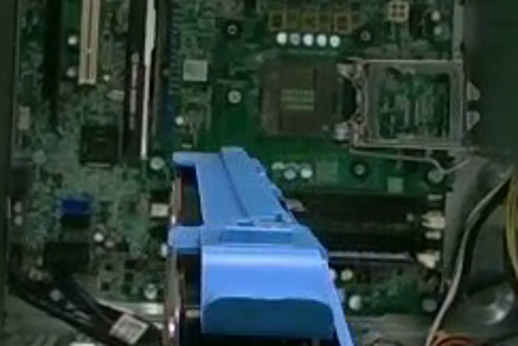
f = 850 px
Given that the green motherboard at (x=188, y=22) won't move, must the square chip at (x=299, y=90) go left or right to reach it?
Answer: Left
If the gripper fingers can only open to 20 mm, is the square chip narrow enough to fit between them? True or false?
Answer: False
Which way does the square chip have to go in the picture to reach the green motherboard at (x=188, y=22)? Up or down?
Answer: Up
